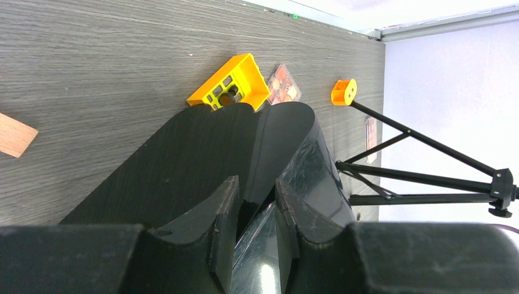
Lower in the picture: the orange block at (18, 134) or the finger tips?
the finger tips
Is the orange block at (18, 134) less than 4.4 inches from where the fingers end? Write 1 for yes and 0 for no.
0
